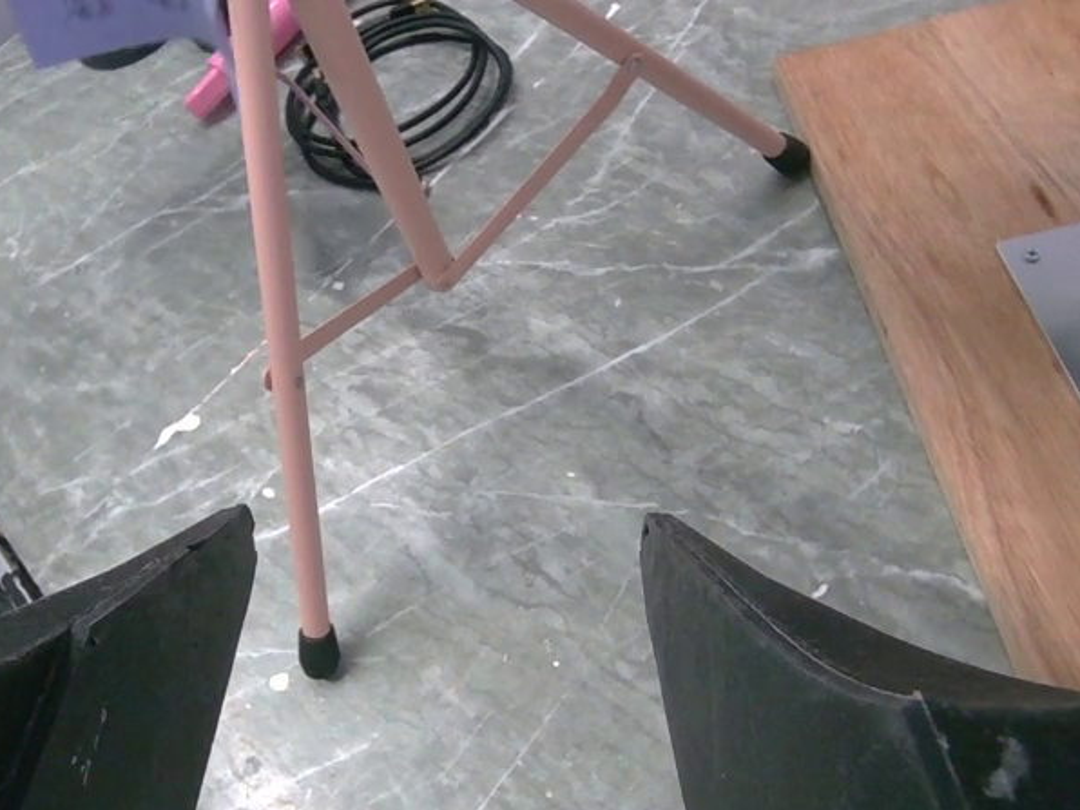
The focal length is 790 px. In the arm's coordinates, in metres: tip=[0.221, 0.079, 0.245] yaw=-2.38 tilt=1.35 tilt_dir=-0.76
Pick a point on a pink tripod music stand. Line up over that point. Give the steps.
Pink tripod music stand: at (444, 276)
Spot straight below the gripper: (588, 706)
Offset right in the image ≈ -0.058 m
Offset up in the image ≈ 0.217 m
Image right, in the arm's axes = (cos(yaw), sin(yaw)) = (cos(-2.38), sin(-2.38)) = (-0.724, -0.690)
Image up, in the arm's axes = (-sin(yaw), cos(yaw)) = (0.690, -0.724)
Move = offset right × image right + offset up × image up = -0.058 × (-0.724, -0.690) + 0.217 × (0.690, -0.724) = (0.192, -0.117) m
New position = tip + move = (0.221, 0.079) + (0.192, -0.117) = (0.413, -0.038) m
Distance to move = √(0.192² + (-0.117)²) = 0.225 m
Lined up before the move (within 0.02 m)? 0.225 ≥ 0.02, so no
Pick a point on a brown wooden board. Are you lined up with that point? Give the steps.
Brown wooden board: at (1010, 118)
Spot straight below the gripper: (588, 706)
Offset right in the image ≈ 0.250 m
Offset up in the image ≈ 0.294 m
Image right, in the arm's axes = (cos(yaw), sin(yaw)) = (cos(-2.38), sin(-2.38)) = (-0.724, -0.690)
Image up, in the arm's axes = (-sin(yaw), cos(yaw)) = (0.690, -0.724)
Move = offset right × image right + offset up × image up = 0.250 × (-0.724, -0.690) + 0.294 × (0.690, -0.724) = (0.022, -0.385) m
New position = tip + move = (0.221, 0.079) + (0.022, -0.385) = (0.243, -0.306) m
Distance to move = √(0.022² + (-0.385)²) = 0.386 m
Lined up (within 0.02 m)? 0.386 ≥ 0.02, so no
